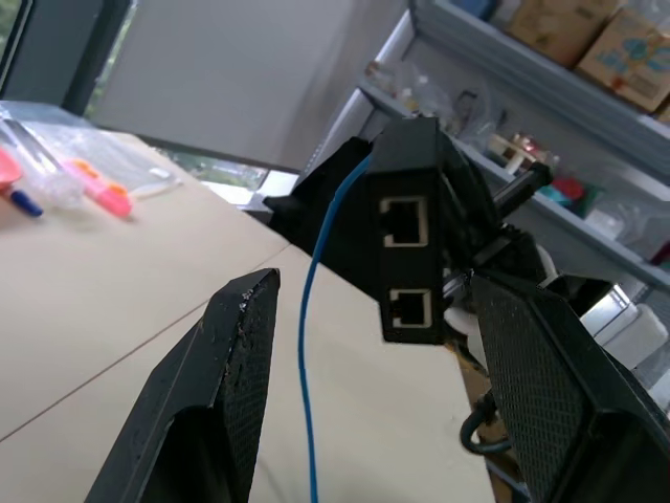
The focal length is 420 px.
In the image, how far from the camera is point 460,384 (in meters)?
0.619

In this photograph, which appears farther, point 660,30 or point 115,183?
point 660,30

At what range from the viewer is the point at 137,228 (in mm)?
475

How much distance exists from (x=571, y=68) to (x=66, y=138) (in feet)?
4.246

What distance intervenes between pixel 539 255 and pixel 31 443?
26.9cm

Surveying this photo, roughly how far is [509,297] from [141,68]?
35.62 inches

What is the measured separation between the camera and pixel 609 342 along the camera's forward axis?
0.160 m

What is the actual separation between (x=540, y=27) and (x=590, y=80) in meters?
0.212

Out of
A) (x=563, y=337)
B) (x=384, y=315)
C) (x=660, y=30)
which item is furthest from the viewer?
(x=660, y=30)

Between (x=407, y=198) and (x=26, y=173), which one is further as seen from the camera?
(x=26, y=173)

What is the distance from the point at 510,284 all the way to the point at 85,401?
0.265 meters

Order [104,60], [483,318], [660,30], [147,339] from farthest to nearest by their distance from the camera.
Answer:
[660,30] → [104,60] → [147,339] → [483,318]

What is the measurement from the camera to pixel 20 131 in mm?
407

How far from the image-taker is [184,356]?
67mm

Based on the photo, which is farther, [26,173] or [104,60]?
[104,60]

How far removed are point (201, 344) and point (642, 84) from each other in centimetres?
143.5

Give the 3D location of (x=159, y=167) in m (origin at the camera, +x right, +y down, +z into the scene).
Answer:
(-0.274, -0.136, 0.641)

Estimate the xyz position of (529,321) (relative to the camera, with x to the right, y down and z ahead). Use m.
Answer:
(0.035, 0.012, 0.074)

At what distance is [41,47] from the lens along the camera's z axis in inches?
26.28

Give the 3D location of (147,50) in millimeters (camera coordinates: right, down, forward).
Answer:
(-362, -393, 784)

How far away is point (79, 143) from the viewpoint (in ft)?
1.748

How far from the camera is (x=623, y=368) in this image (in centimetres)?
6.5

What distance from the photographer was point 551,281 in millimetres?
180
